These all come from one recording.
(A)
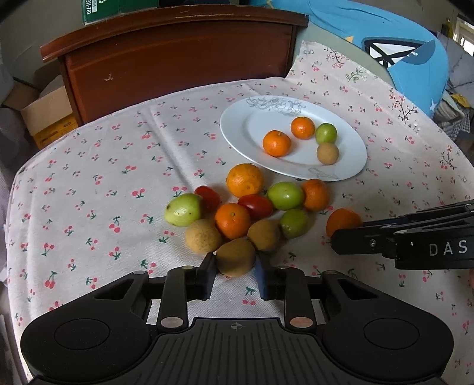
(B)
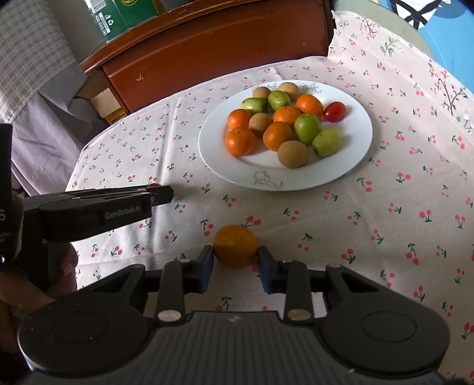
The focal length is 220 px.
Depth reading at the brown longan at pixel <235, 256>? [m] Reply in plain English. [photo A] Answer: Around 0.150m.
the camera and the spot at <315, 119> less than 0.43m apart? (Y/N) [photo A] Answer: Y
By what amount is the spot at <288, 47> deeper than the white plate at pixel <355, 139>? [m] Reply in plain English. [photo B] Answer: It's 0.134m deeper.
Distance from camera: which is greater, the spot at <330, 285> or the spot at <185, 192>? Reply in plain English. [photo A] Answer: That would be the spot at <185, 192>.
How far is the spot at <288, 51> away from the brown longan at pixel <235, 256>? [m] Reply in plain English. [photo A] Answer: Roughly 0.461m in a straight line.
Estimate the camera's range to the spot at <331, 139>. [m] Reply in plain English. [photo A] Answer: That's 0.255m.
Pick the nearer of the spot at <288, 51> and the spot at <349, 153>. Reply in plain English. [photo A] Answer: The spot at <349, 153> is closest.
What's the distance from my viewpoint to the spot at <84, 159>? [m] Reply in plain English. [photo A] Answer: Looks like 0.242m.
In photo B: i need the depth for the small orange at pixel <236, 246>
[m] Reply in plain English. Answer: Somewhere near 0.136m.
